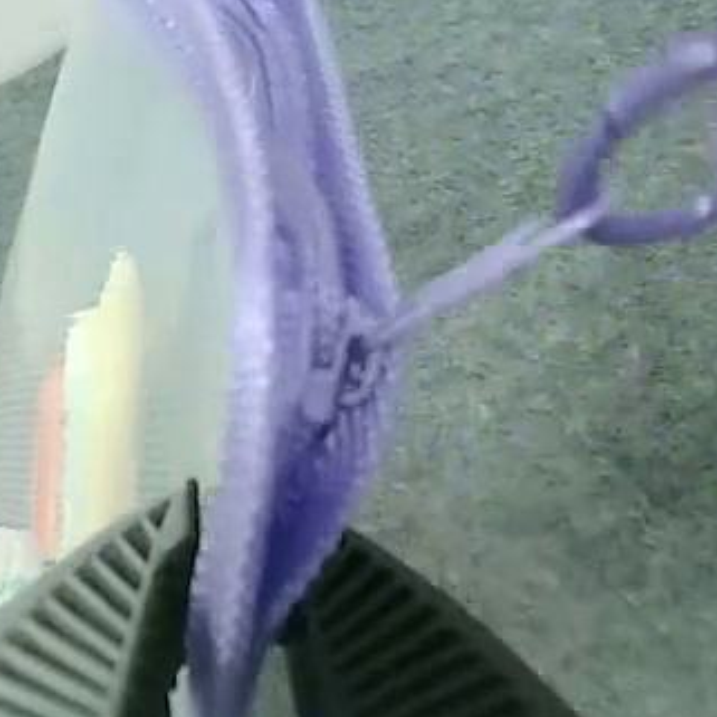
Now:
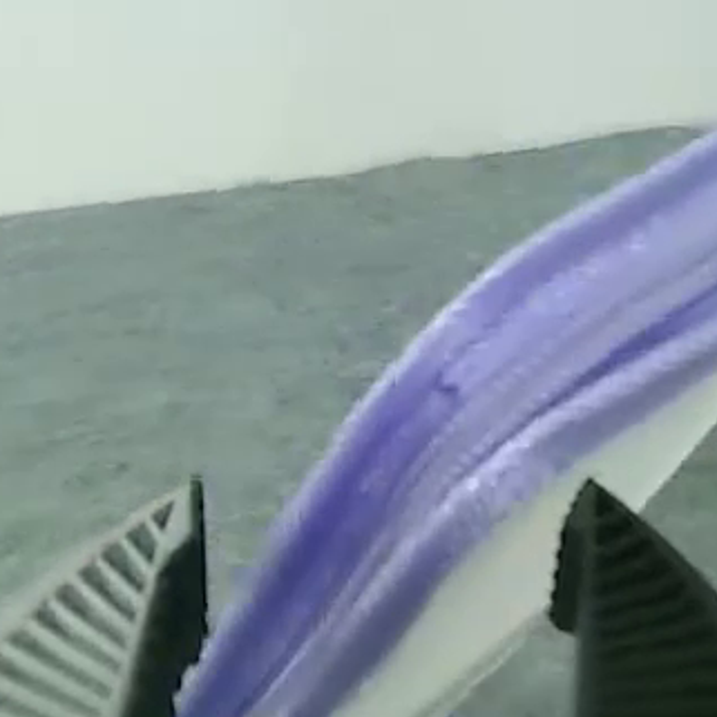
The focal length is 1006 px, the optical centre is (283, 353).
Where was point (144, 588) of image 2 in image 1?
on the gripper
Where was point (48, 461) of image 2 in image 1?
out of view
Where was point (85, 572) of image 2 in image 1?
on the gripper
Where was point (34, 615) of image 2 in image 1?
on the gripper
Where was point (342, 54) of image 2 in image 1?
out of view
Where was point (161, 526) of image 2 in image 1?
on the gripper
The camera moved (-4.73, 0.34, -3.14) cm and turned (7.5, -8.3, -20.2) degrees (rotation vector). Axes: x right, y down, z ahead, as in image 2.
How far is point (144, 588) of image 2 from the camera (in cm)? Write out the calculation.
In image 1: it moves with the camera, so can't triangulate
Depth by eye: about 11.1 cm
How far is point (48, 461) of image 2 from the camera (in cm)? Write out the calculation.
In image 1: out of view, so can't triangulate
Depth by eye: about 37.6 cm
